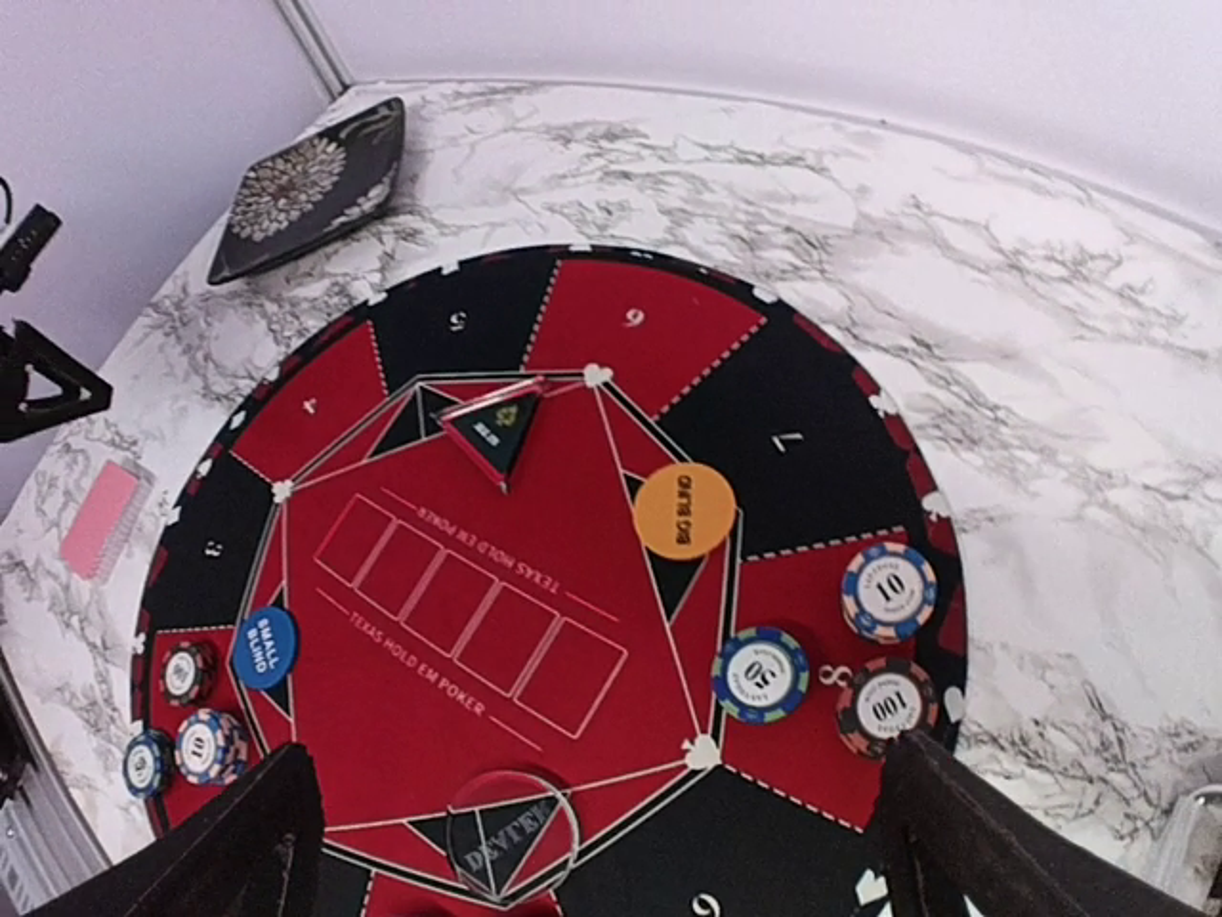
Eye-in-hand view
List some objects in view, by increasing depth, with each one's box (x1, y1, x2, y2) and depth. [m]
- poker chip: [836, 657, 938, 758]; 0.229 m
- poker chip: [842, 543, 938, 644]; 0.247 m
- poker chip: [712, 627, 810, 724]; 0.252 m
- poker chip: [176, 709, 248, 785]; 0.285 m
- poker chip: [122, 730, 174, 799]; 0.298 m
- orange round button: [634, 462, 737, 560]; 0.307 m
- poker chip: [160, 642, 216, 707]; 0.320 m
- blue round button: [233, 606, 298, 692]; 0.327 m
- round poker mat: [132, 246, 966, 917]; 0.353 m

